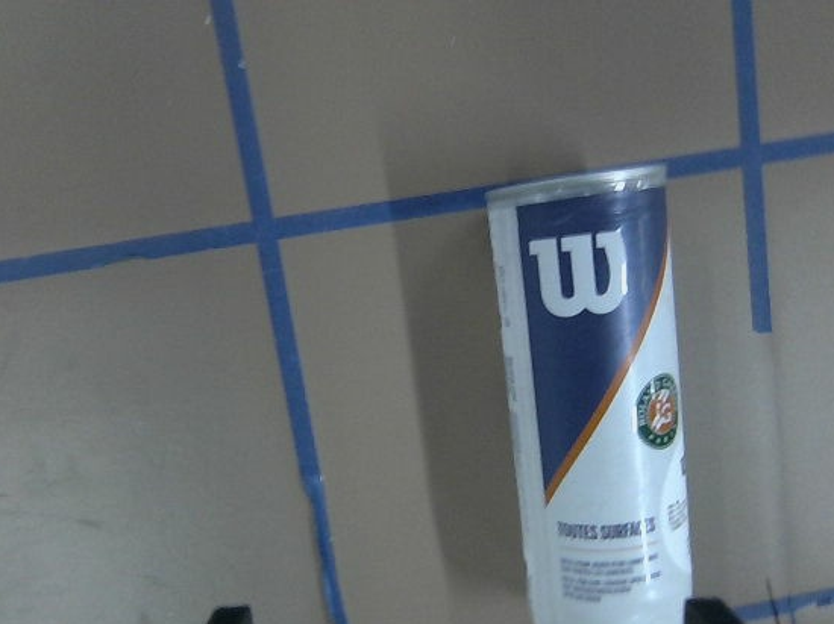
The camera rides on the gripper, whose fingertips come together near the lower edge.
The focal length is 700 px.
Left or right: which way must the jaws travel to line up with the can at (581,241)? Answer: right
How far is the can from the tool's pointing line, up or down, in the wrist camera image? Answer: 9.3 centimeters up
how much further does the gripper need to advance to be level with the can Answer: about 11.7 centimeters
